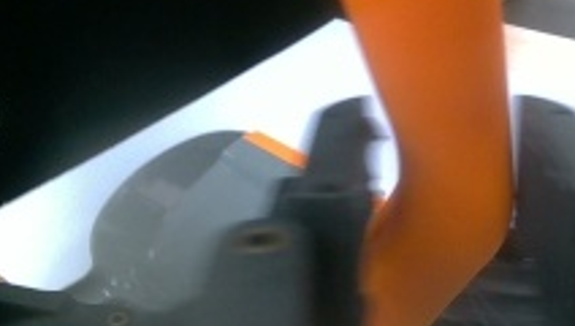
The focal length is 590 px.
Prompt: Tell me which of the spot at (174, 153) and the spot at (438, 194) sits nearer to the lens.
Response: The spot at (438, 194).

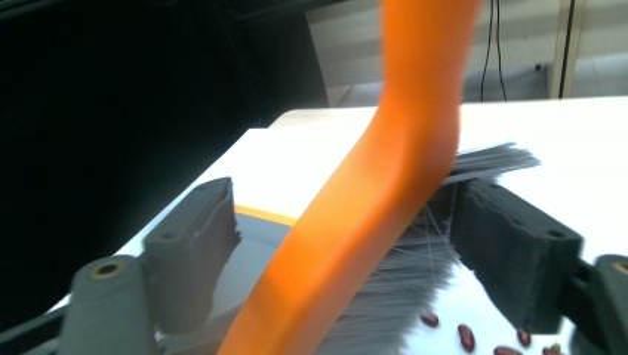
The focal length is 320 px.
Prompt: Tell me which of the brush @ (371, 193) and the spot at (37, 61) sits nearer to the lens.
Response: The brush @ (371, 193).

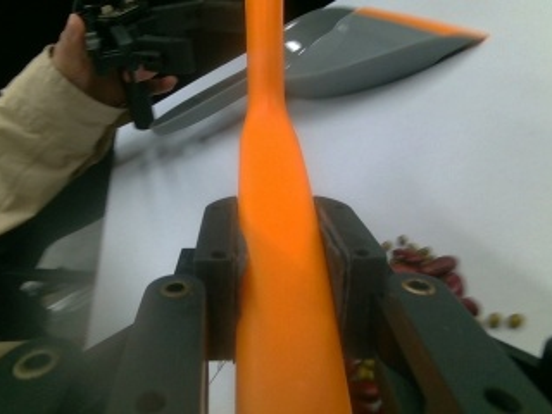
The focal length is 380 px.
Prompt: Tell me which of the spot at (495, 285) and the spot at (78, 23) sits nearer to the lens.
Response: The spot at (495, 285).

